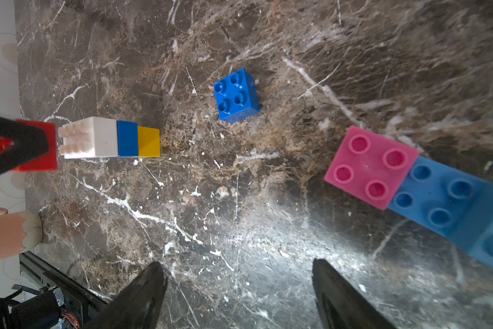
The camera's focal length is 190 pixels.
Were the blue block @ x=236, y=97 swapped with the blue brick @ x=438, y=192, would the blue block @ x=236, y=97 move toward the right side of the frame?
yes
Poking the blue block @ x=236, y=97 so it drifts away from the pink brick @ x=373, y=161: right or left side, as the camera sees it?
right
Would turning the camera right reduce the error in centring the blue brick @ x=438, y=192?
yes
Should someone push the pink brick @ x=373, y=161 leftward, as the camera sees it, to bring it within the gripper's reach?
yes
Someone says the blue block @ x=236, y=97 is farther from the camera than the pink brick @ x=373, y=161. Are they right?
yes
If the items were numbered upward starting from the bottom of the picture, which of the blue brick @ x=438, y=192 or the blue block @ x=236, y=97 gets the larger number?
the blue block
